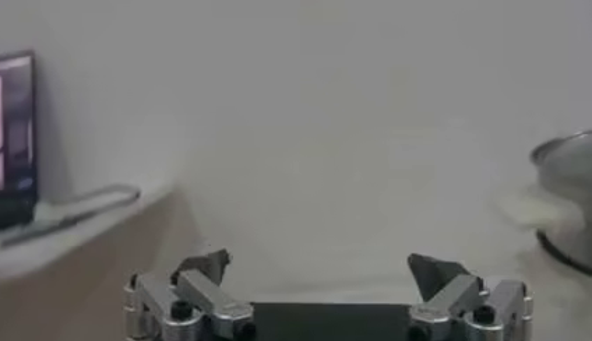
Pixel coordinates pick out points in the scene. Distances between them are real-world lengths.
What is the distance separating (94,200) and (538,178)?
1.889 feet

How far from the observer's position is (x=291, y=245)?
74.4 cm

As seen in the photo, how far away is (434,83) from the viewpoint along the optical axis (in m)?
0.67

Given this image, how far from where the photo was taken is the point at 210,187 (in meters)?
0.76

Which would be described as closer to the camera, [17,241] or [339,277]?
[17,241]

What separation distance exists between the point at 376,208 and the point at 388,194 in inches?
1.14

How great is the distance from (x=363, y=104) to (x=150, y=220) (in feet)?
1.34

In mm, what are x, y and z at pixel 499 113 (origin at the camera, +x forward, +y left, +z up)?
(656, -294, 82)

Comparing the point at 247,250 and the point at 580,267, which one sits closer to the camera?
the point at 580,267

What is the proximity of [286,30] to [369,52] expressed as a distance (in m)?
0.13

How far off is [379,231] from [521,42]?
343 millimetres

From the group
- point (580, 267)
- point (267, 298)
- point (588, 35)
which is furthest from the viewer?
point (267, 298)

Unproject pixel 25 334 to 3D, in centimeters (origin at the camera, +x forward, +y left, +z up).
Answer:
(86.4, 49.8, -30.1)

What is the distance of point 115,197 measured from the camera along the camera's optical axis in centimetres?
64.9

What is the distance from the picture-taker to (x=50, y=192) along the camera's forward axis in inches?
32.20

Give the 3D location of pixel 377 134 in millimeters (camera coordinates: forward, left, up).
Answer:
(695, -124, 55)

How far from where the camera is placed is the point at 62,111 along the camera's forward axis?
79.8 centimetres

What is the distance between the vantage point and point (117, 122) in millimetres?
780

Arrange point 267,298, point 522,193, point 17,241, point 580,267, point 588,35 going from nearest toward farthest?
1. point 580,267
2. point 522,193
3. point 17,241
4. point 588,35
5. point 267,298

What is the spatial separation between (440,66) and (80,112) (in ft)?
1.97

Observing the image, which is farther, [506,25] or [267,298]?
[267,298]

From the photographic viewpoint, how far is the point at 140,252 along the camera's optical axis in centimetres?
79.9

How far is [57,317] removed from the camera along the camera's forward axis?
84.6 cm
